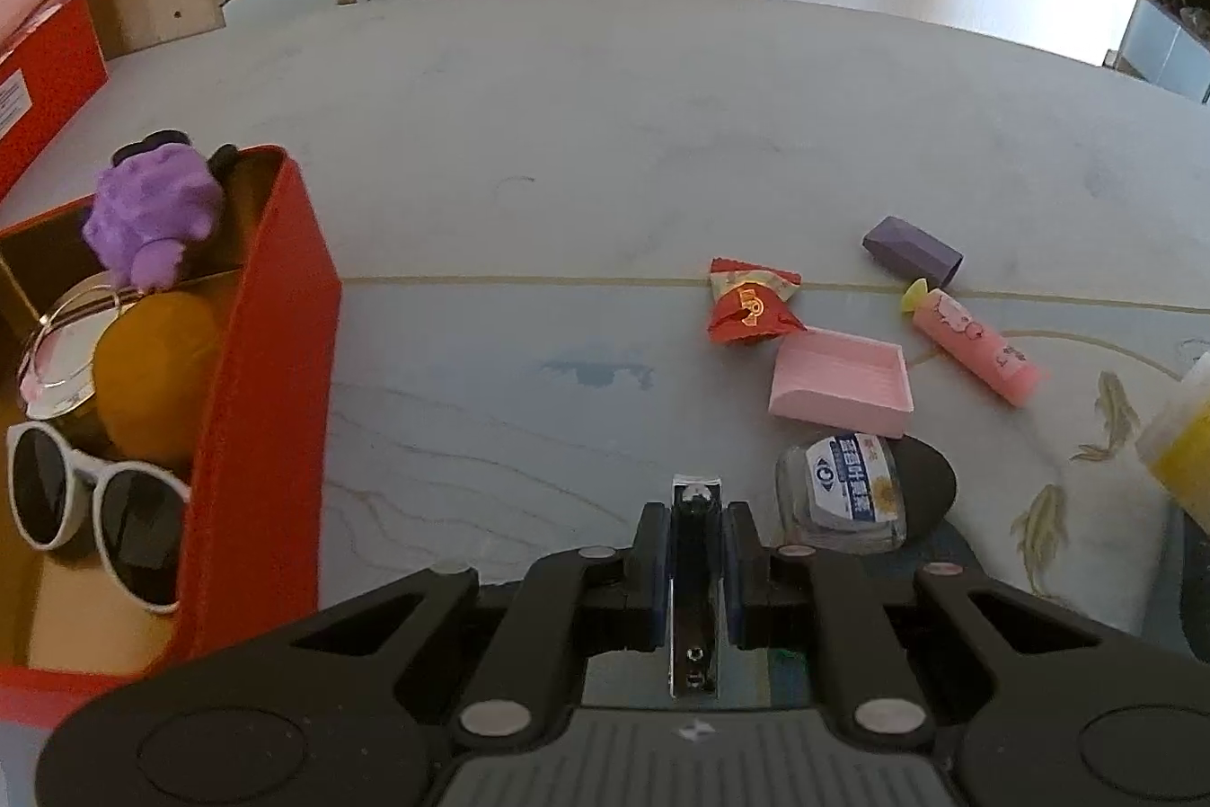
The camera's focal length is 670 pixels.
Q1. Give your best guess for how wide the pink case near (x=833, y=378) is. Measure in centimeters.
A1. 4.4 centimeters

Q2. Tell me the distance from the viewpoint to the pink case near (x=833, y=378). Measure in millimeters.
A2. 212 millimeters

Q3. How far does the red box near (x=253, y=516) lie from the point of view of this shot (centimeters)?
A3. 13.2 centimeters

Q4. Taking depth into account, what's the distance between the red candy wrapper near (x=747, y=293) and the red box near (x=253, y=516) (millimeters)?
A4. 159 millimeters

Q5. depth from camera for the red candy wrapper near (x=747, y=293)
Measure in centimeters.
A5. 21.5 centimeters

